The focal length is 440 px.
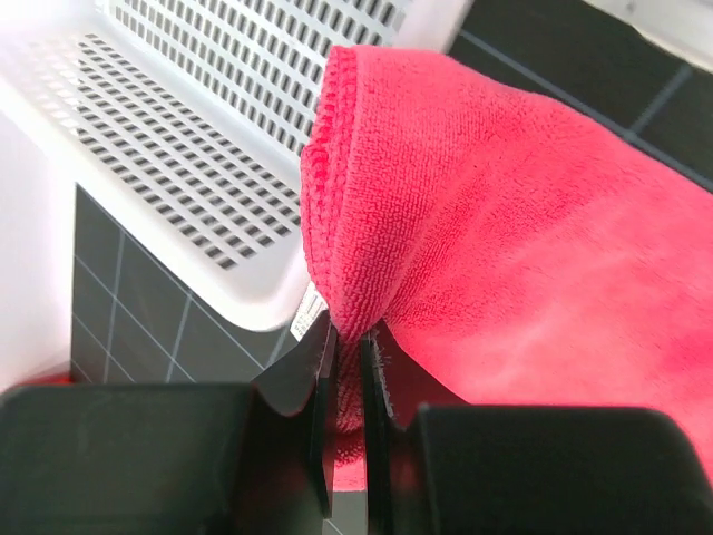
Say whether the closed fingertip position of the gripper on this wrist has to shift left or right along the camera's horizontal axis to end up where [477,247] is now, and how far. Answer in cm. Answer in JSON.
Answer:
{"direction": "right", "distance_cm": 3.9}

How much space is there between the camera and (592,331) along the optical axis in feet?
0.472

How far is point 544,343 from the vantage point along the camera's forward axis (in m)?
0.144

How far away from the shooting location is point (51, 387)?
0.112ft

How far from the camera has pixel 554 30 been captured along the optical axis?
19.9 centimetres

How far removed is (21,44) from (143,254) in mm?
205

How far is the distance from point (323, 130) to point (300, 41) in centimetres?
18.5

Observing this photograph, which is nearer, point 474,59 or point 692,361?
point 692,361

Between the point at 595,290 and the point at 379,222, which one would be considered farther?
the point at 595,290

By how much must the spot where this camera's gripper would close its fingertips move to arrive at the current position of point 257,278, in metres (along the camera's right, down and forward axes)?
(-0.048, -0.012, 0.072)

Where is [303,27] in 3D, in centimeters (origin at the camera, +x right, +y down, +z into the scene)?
(-3.3, -14.4, 26.1)

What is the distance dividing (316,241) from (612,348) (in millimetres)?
107

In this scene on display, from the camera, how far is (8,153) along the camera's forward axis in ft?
1.376

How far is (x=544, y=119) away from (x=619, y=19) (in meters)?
0.104

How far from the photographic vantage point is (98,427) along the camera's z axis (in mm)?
32

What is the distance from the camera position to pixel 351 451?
11.8 centimetres

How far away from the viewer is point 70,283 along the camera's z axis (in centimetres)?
57.2

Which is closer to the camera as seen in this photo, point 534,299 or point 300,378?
point 300,378

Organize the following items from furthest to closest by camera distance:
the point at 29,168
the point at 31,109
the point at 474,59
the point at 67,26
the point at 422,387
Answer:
the point at 29,168, the point at 67,26, the point at 31,109, the point at 474,59, the point at 422,387

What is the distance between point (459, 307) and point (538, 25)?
0.151 meters

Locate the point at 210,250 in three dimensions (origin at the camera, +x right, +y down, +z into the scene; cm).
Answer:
(-7.9, -0.9, 23.2)

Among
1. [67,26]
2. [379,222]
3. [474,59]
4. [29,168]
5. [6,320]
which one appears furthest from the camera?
[6,320]

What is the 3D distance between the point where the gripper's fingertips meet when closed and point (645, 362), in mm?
104

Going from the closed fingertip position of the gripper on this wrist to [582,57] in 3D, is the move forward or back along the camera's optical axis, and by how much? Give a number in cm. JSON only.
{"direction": "forward", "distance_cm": 4.7}

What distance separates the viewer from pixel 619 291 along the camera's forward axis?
141mm

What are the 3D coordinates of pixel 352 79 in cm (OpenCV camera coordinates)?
(-0.1, -4.8, 11.2)

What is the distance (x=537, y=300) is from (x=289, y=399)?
97mm
